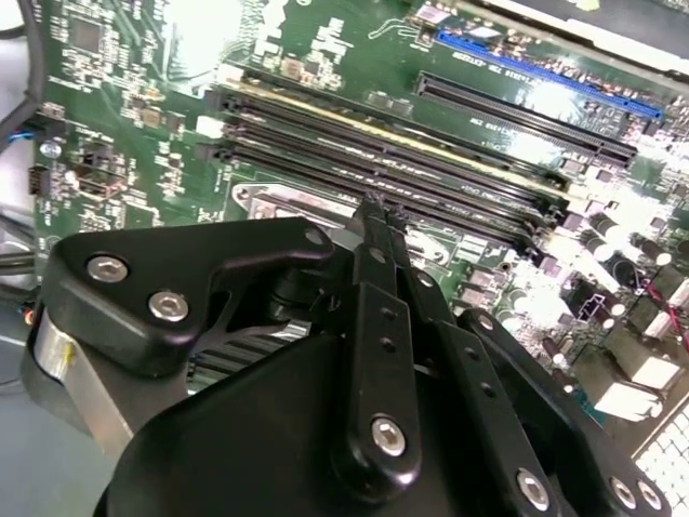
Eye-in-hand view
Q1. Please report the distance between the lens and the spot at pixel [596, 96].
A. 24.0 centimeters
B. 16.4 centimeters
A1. B.

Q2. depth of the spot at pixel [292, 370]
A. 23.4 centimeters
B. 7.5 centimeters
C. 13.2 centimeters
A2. B.

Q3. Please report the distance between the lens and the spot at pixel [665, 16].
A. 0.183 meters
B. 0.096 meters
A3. B.

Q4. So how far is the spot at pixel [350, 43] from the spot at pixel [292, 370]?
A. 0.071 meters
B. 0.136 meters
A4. B.

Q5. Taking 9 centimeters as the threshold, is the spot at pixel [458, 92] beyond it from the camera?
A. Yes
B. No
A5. A.

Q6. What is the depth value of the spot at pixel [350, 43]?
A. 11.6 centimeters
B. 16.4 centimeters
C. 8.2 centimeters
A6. B.

